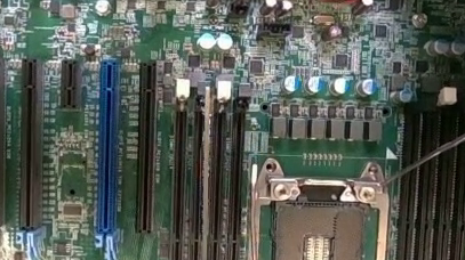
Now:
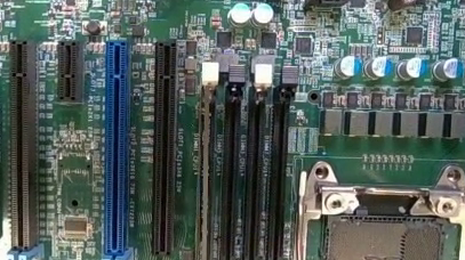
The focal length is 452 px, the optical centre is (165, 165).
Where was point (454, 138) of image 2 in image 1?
[372, 141]
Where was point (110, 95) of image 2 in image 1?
[103, 104]
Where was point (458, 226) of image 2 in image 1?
[377, 210]
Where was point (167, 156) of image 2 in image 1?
[148, 154]
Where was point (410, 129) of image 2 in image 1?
[339, 133]
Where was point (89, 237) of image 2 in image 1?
[84, 220]
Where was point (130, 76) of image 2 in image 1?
[119, 89]
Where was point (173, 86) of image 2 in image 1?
[153, 97]
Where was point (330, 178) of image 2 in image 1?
[278, 172]
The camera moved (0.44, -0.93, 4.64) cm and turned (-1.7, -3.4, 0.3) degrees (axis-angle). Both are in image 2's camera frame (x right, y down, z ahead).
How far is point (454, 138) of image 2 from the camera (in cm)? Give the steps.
Same point in image 1: (372, 141)
Lens distortion: small
Without the rotation = (372, 141) rotated by (1.7, 3.4, -0.3) degrees = (406, 125)
Shift in x = 406 - 454 = -48 px
Pixels from centre = 406 - 165 = 241 px
Depth = (focal length * move right - pixels from centre * move ahead) / shift = (452 * 0.44 - 241 * 4.64) / (-48) = (198.88 - 1118.24) / (-48) = -919.36 / (-48) = 19.2 cm
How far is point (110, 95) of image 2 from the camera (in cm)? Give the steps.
Same point in image 1: (103, 104)
Lens distortion: small
Without the rotation = (103, 104) rotated by (1.7, 3.4, -0.3) degrees = (130, 91)
Shift in x = 130 - 110 = 20 px
Pixels from centre = 130 - 165 = -35 px
Depth = (focal length * move right - pixels from centre * move ahead) / shift = (452 * 0.44 - (-35) * 4.64) / 20 = (198.88 - (-162.4)) / 20 = 361.28 / 20 = 18.1 cm
